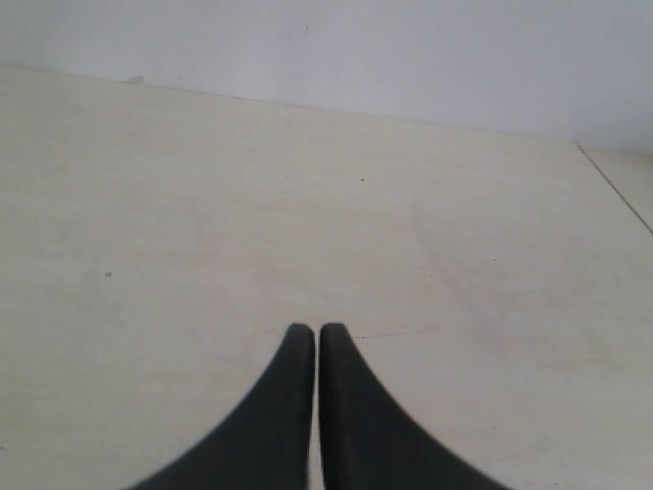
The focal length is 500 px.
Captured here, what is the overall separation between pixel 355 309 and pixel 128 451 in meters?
0.173

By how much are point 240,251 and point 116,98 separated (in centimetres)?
32.9

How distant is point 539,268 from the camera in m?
0.442

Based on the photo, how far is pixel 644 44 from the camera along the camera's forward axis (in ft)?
1.992

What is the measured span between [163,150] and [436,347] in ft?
1.119

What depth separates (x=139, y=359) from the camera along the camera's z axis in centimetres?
30.7

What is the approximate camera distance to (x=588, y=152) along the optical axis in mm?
677

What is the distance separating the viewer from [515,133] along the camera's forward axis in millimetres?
686

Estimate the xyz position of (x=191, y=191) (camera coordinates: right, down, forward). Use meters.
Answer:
(-0.124, -0.031, 0.467)

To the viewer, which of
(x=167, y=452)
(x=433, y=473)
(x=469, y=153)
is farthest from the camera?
(x=469, y=153)

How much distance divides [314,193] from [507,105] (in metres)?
0.325

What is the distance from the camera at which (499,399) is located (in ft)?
1.052

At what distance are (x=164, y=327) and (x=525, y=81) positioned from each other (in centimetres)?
53.4

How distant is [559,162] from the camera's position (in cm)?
63.4

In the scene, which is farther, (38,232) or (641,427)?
(38,232)

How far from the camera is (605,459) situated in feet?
0.974

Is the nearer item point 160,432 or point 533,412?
point 160,432

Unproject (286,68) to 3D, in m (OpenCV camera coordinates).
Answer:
(-0.049, -0.197, 0.639)

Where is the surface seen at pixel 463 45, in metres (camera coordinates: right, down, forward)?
(0.168, -0.216, 0.612)

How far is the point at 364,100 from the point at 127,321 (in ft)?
1.447

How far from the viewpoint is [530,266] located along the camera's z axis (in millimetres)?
443

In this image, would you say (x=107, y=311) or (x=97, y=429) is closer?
(x=97, y=429)

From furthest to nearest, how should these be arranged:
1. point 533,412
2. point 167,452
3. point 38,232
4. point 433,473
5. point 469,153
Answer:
point 469,153
point 38,232
point 533,412
point 167,452
point 433,473
